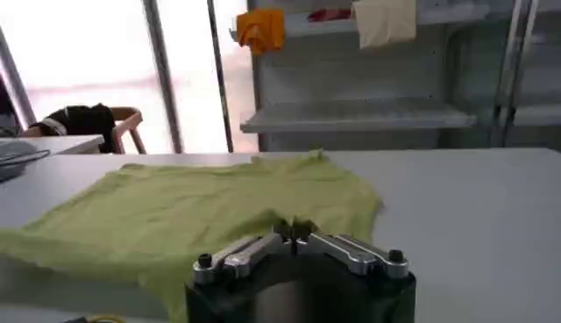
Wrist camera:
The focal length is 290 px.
the spot at pixel (472, 104) further from lens than the shirt at (202, 211)
Yes or no?
Answer:
Yes.
Range to the cloth at (263, 195) in inches?
Answer:
18.3 inches.
What is the distance between the camera and the spot at pixel (208, 177) in inches?
Answer:
21.7 inches.
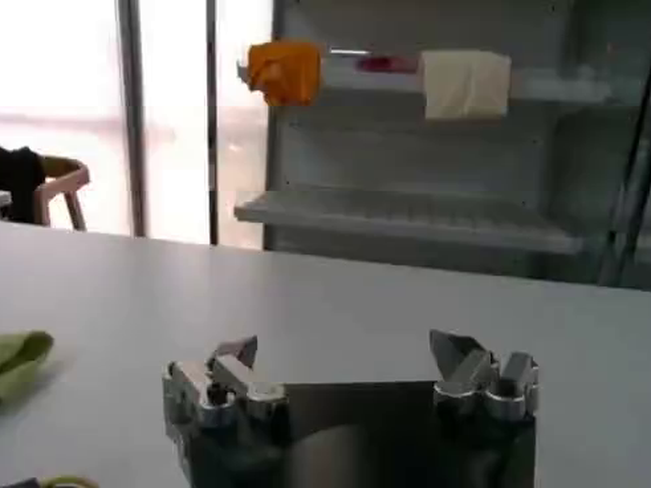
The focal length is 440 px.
the spot at pixel (320, 211) further from lens than the spot at pixel (151, 100)
Yes or no?
Answer:
No.
Range to the spot at pixel (423, 284) in inches?
Answer:
21.5 inches.
What is the distance between the camera and the spot at pixel (377, 215) in inches?
Answer:
46.9 inches.
